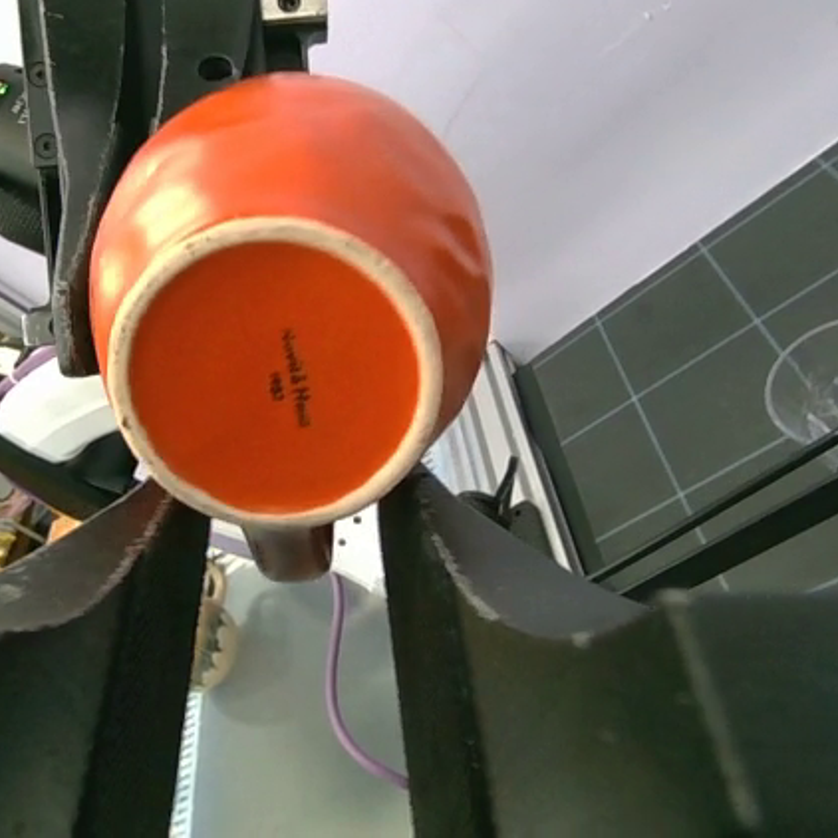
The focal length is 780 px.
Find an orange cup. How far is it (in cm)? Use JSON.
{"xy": [290, 277], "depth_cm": 8.3}
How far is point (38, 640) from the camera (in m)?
0.052
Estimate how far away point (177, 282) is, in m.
0.083
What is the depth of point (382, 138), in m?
0.100
